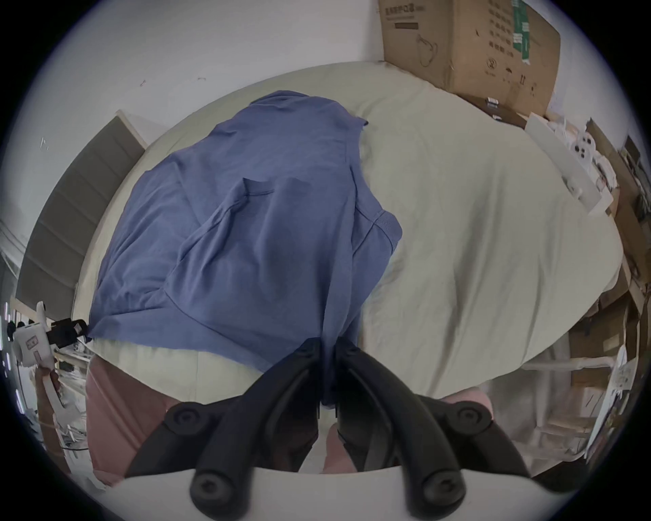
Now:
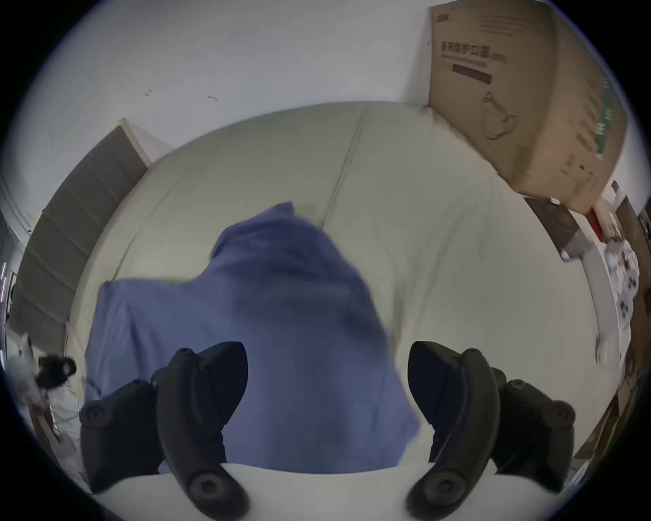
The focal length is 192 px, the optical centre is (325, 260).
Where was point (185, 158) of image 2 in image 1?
[186, 123]
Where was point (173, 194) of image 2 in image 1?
[184, 137]
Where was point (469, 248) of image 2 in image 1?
[396, 103]
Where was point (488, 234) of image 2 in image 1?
[413, 100]
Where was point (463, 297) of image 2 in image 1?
[392, 115]
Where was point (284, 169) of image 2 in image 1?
hidden
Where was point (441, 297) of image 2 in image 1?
[376, 115]
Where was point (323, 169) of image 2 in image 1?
hidden
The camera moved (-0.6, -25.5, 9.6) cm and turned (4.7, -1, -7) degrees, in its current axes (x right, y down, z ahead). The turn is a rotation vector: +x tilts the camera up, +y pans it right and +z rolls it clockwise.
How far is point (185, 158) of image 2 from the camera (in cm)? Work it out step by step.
In image 1: (186, 123)
Lens distortion: too large to triangulate
Depth by eye ≈ 54.2 cm
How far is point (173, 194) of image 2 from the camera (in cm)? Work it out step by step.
In image 1: (184, 137)
Lens distortion: too large to triangulate
Depth by eye ≈ 39.5 cm
